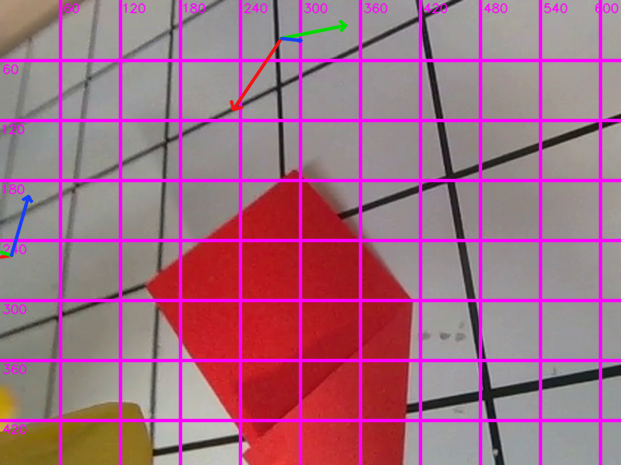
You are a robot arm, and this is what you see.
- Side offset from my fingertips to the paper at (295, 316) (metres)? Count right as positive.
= -0.051
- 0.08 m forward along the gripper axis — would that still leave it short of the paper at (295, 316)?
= Yes
